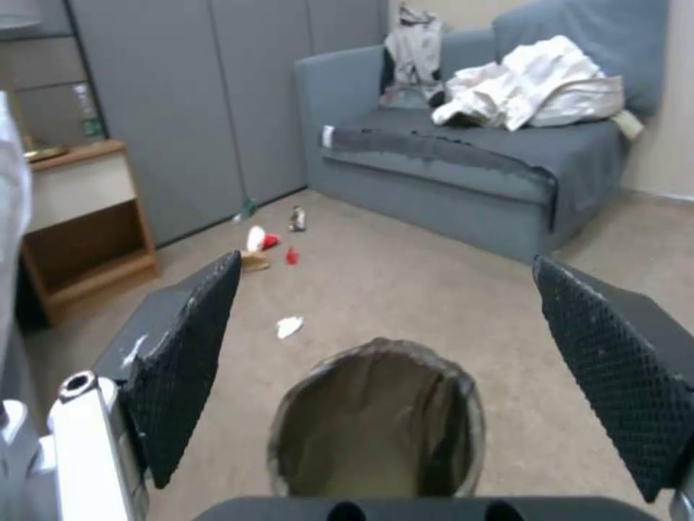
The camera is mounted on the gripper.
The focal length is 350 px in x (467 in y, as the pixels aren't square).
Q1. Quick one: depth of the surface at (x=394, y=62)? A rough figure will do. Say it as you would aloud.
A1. two hundred two centimetres

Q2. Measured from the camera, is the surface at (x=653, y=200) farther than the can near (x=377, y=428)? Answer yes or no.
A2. yes

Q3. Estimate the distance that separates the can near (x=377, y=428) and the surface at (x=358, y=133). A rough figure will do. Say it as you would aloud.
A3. one hundred twenty-four centimetres

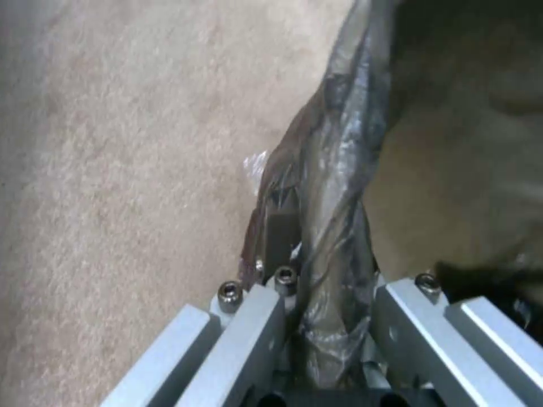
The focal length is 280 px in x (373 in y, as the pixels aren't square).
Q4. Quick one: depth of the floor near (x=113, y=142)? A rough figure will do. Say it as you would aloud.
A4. thirty-seven centimetres

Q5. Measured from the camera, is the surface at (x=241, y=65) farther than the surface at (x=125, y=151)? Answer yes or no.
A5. yes

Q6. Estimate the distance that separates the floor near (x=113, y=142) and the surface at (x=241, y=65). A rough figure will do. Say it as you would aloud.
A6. twenty centimetres

